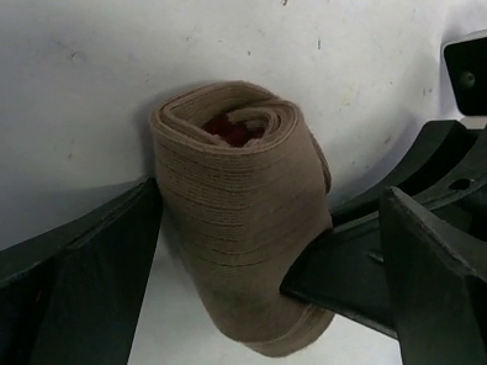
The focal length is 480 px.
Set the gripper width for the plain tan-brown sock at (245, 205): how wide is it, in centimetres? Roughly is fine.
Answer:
5 centimetres
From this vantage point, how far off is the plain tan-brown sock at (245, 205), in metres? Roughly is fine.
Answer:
0.14 metres
